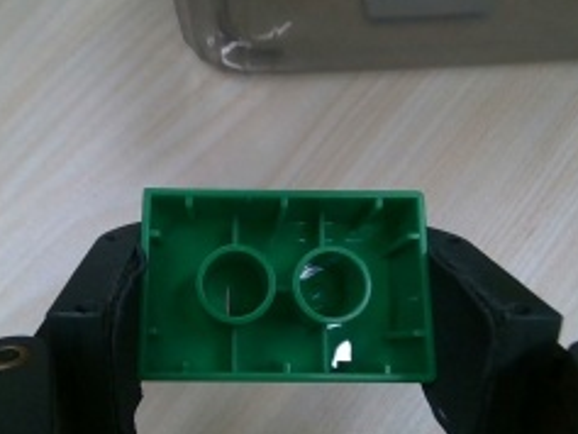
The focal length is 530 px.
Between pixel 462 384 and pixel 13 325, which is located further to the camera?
pixel 13 325

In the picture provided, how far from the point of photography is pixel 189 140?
0.194 m

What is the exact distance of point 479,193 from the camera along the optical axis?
19.7 centimetres

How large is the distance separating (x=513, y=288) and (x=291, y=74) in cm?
14.6

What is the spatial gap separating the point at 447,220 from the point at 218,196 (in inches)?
4.78

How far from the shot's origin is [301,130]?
0.200 m

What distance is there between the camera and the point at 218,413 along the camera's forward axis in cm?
16.1

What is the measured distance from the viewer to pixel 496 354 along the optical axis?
0.076 meters

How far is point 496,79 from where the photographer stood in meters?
0.216

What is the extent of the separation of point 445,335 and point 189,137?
0.133 metres

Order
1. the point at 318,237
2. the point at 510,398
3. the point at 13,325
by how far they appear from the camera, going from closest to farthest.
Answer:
the point at 510,398
the point at 318,237
the point at 13,325

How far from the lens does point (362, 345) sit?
0.311 ft

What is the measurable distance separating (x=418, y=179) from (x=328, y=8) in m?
0.080

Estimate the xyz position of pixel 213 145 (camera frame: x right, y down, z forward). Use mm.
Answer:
(-28, -26, 194)

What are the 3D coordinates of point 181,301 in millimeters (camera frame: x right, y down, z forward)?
(-19, 15, 92)

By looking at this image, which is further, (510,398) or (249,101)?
(249,101)

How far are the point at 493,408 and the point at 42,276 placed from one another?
146 mm

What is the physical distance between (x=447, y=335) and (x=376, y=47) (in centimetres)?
15.3

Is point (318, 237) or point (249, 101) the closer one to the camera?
point (318, 237)

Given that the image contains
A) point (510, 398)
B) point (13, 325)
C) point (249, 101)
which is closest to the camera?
point (510, 398)

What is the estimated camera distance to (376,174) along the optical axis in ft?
0.644

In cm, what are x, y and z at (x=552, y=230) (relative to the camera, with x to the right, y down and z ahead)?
(9.1, 0.5, 19.5)

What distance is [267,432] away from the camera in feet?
0.526
